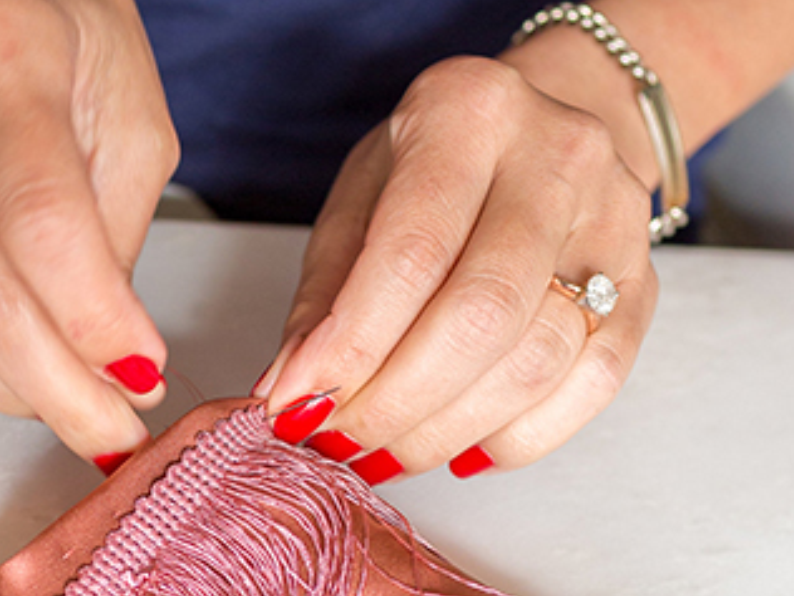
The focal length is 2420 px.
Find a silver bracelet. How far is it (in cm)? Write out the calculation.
Pixel: (644, 99)
Edges: (569, 1), (689, 217)
Size in the image = sqrt((689 - 569)**2 + (217 - 1)**2) = 247 px
Physical size ~ 5.8 cm
Depth = focal length * physical size / size in the image = 2420 * 5.8 / 247 = 56.8 cm
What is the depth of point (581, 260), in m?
0.496
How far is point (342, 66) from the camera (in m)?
0.664
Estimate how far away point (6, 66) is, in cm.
44.9
